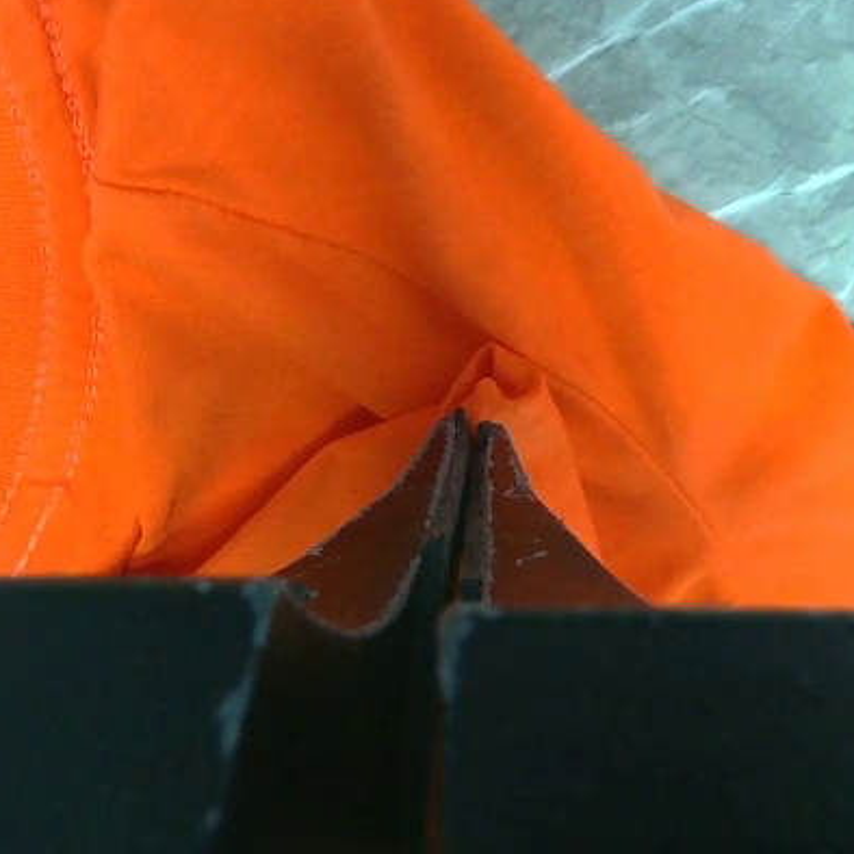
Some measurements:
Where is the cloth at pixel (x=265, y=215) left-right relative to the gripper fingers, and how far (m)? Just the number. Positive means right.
-0.036
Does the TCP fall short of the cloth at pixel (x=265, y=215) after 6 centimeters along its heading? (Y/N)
N
